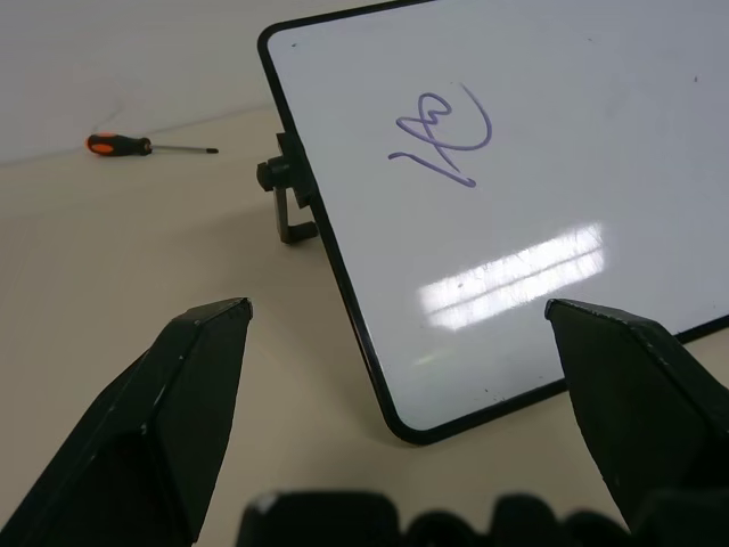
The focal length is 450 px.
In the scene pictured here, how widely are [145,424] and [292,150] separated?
154 mm

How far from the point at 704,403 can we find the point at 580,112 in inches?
7.78

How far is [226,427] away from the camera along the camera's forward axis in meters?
0.09

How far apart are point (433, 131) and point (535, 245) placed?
0.230 feet

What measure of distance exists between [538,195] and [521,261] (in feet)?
0.11

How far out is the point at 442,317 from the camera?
18.1 cm

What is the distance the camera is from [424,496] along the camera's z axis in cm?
16.7

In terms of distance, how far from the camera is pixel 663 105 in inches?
8.95

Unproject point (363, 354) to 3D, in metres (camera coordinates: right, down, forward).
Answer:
(0.000, 0.030, 0.178)

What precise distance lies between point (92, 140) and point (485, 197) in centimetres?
40.5

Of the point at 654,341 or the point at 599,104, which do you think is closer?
the point at 654,341

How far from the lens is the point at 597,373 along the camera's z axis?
84 millimetres

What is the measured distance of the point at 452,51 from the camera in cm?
22.3

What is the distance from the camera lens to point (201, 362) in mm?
75

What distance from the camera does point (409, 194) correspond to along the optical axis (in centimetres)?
19.5

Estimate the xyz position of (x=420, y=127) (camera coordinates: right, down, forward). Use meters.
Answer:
(0.027, -0.071, 0.206)

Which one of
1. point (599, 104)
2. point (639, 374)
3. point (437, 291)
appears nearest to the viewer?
point (639, 374)

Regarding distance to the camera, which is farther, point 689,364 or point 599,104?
point 599,104

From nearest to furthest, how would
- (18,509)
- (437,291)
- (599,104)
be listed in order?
(18,509)
(437,291)
(599,104)

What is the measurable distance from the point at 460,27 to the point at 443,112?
56mm

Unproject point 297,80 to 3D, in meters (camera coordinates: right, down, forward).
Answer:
(-0.031, -0.094, 0.208)

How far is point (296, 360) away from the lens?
22.9cm
